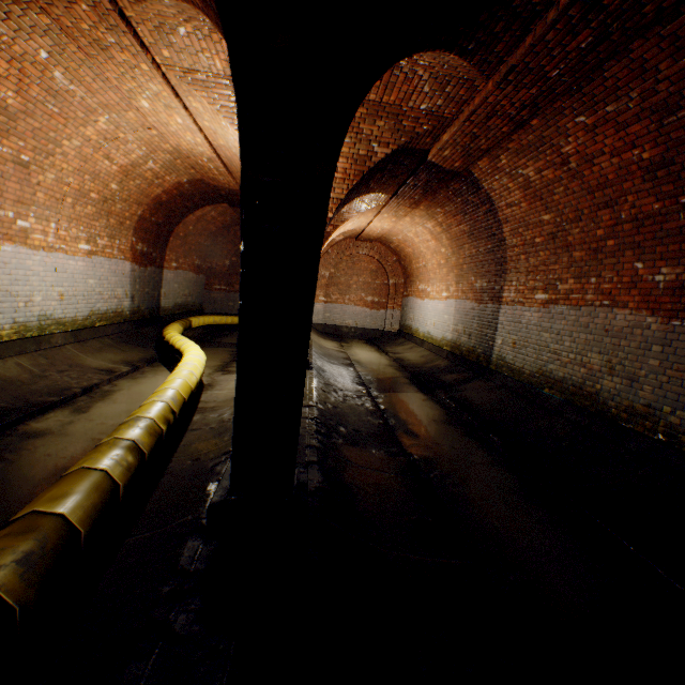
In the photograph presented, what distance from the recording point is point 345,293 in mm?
17188

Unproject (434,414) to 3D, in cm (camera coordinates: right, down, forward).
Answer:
(179, 141, 668)

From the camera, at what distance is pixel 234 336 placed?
13.6 m

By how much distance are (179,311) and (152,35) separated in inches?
414

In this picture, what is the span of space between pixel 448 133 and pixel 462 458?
4945mm

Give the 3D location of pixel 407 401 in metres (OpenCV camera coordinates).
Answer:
(1.39, 1.27, 7.34)

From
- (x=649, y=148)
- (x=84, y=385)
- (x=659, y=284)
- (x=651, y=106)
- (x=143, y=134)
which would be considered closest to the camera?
(x=651, y=106)

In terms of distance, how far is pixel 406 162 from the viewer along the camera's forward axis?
21.8 feet

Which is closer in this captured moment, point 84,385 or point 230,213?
point 84,385

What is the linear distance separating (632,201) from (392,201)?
561cm

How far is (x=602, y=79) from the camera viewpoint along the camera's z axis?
383cm

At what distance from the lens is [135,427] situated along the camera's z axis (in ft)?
10.1

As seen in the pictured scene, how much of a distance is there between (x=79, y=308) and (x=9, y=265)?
196 centimetres

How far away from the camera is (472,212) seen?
27.1 ft

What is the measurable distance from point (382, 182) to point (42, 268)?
6964 millimetres

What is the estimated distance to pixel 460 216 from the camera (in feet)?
29.1

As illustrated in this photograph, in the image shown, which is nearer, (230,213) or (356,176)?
(356,176)

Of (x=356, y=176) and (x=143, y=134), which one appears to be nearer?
(x=356, y=176)

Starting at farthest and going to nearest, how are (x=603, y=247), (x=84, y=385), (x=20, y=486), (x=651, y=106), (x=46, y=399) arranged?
(x=84, y=385) → (x=603, y=247) → (x=46, y=399) → (x=651, y=106) → (x=20, y=486)

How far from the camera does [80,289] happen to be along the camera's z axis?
7508 mm

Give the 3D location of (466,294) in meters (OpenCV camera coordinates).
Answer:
(3.66, -1.41, 10.13)

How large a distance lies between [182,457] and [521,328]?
22.6 ft

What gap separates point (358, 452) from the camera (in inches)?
167
